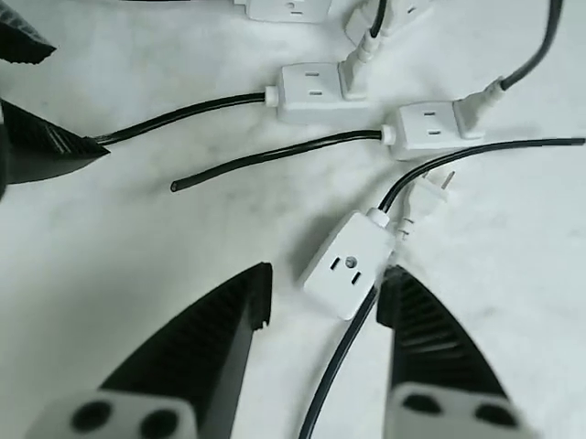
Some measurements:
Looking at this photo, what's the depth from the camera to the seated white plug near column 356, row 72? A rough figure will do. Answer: 0.21 metres
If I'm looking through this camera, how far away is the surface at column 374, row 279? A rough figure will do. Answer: 0.20 metres
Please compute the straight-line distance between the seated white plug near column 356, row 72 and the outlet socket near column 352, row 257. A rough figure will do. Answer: 0.09 metres
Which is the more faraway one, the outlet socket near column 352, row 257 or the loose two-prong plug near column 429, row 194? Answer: the loose two-prong plug
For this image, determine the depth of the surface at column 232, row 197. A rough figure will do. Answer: 0.22 metres
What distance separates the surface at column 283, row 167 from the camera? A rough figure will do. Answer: 0.23 metres
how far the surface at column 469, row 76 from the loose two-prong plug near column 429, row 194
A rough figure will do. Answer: 0.09 metres
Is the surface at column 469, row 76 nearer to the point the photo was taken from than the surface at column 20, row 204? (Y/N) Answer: N
